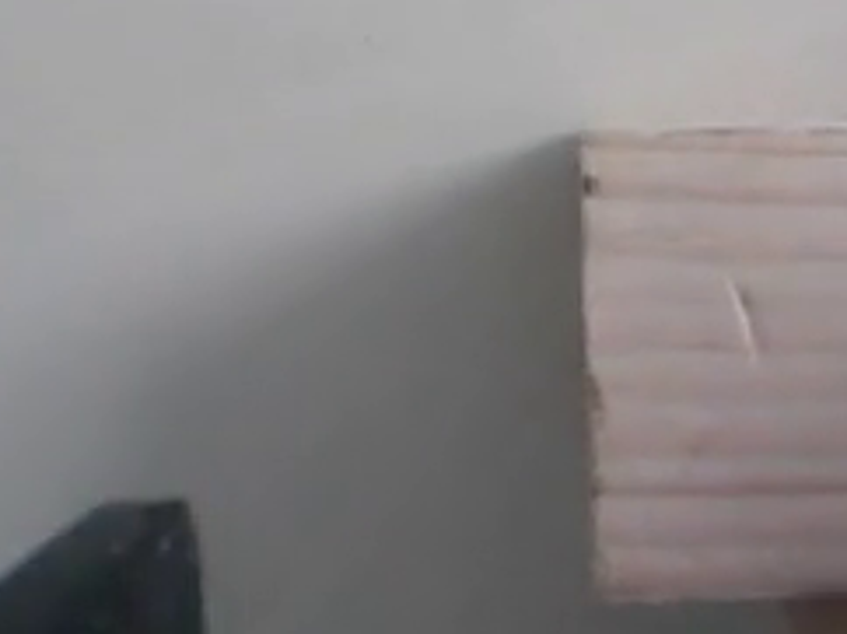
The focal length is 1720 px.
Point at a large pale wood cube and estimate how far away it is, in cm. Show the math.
Position in the image: (820, 306)
Edge pixels: (816, 129), (834, 591)
Size in the image = sqrt((834 - 816)^2 + (591 - 129)^2) = 462 px
Physical size ≈ 4.8 cm
Depth = focal length * physical size / size in the image = 1720 * 4.8 / 462 = 17.9 cm
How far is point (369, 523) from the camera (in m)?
0.226
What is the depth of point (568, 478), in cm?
22.7
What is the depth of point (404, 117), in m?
0.224
